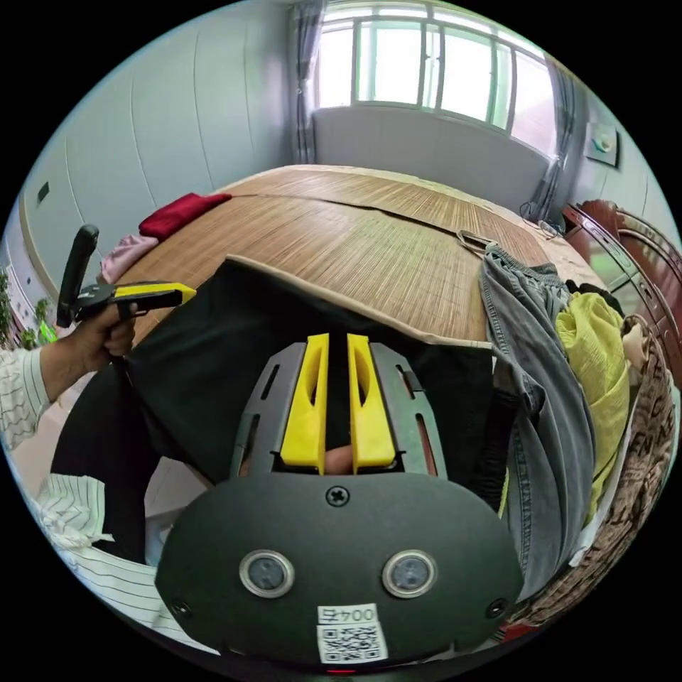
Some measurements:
[request] What's the depth to the spot at pixel 219,271? In meters, please. Use a full sentence.
[reply] The spot at pixel 219,271 has a depth from the camera of 0.338 meters.
[request] What's the depth to the spot at pixel 475,263? In meters, please. Use a full sentence.
[reply] The spot at pixel 475,263 has a depth from the camera of 0.417 meters.
[request] What's the depth to the spot at pixel 518,335? In meters, please. Use a full sentence.
[reply] The spot at pixel 518,335 has a depth from the camera of 0.219 meters.
[request] What's the depth to the spot at pixel 263,480? In meters, please. Use a full sentence.
[reply] The spot at pixel 263,480 has a depth from the camera of 0.047 meters.
[request] What's the depth to the spot at pixel 385,177? In meters, please. Use a full sentence.
[reply] The spot at pixel 385,177 has a depth from the camera of 0.919 meters.
[request] What's the depth to the spot at pixel 447,288? In meters, please. Use a full sentence.
[reply] The spot at pixel 447,288 has a depth from the camera of 0.358 meters.
[request] Find the distance between the spot at pixel 420,295 and the camera. In meters, please. Use a full sentence.
[reply] The spot at pixel 420,295 sits 0.339 meters from the camera.
